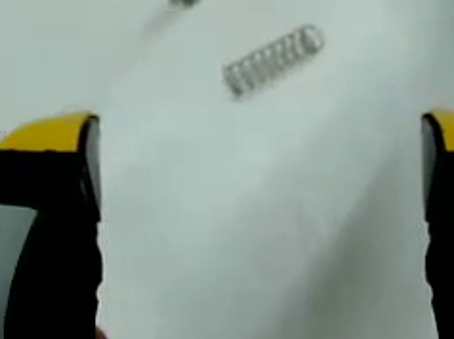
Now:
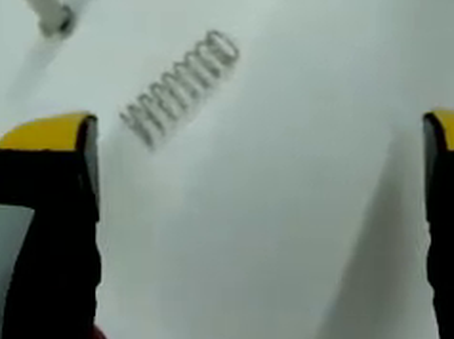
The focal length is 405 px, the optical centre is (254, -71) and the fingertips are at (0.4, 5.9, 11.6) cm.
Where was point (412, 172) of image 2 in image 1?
[410, 172]
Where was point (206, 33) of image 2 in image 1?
[302, 26]
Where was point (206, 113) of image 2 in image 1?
[287, 83]
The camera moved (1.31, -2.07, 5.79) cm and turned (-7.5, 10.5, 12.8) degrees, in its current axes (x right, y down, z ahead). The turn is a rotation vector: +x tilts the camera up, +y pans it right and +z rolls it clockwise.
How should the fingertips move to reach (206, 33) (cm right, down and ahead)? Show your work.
Same point in image 1: (302, 26)
Lens distortion: small
Without the rotation = (302, 26) rotated by (7.5, -10.5, -12.8) degrees = (242, -33)
Disparity in y = -33 - 33 = -66 px
Pixels from centre = -33 - (-71) = 38 px
Depth = (focal length * move down - pixels from centre * move ahead) / disparity = (405 * (-2.07) - 38 * 5.79) / (-66) = (-838.35 - 220.02) / (-66) = -1058.37 / (-66) = 16.0 cm
Right of the camera: about -2.0 cm
Down from the camera: about 4.3 cm
From the fingertips = (right, down, depth) - fingertips = (-2.0, 4.3, 16.0) - (0.4, 5.9, 11.6) = (-2.4, -1.6, 4.4) cm
Would closing now pinch that exact spot? no
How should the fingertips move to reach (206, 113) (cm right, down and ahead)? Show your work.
Same point in image 1: (287, 83)
Lens distortion: large, but it mostly cancels out here
Without the rotation = (287, 83) rotated by (7.5, -10.5, -12.8) degrees = (239, 22)
Disparity in y = 22 - 113 = -91 px
Pixels from centre = 22 - (-71) = 93 px
Depth = (focal length * move down - pixels from centre * move ahead) / disparity = (405 * (-2.07) - 93 * 5.79) / (-91) = (-838.35 - 538.47) / (-91) = -1376.82 / (-91) = 15.1 cm
Right of the camera: about -2.0 cm
Down from the camera: about 7.5 cm
From the fingertips = (right, down, depth) - fingertips = (-2.0, 7.5, 15.1) - (0.4, 5.9, 11.6) = (-2.4, 1.6, 3.5) cm
Would closing now pinch that exact spot? no
